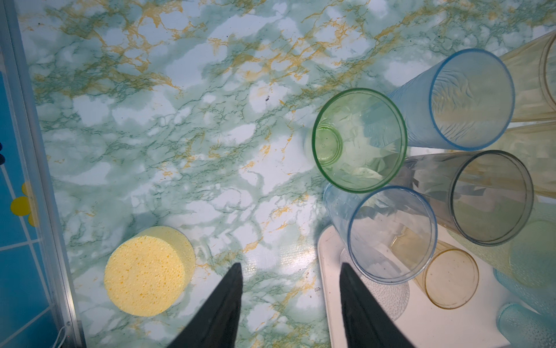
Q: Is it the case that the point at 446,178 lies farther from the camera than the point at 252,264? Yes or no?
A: no
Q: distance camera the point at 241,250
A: about 30.2 cm
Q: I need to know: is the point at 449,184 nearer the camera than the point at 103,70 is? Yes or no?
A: yes
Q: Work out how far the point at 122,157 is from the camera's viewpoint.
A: about 28.1 cm
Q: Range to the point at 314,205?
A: about 30.8 cm
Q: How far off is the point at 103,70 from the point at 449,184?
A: about 44.2 cm
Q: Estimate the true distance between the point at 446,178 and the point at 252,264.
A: about 27.5 cm
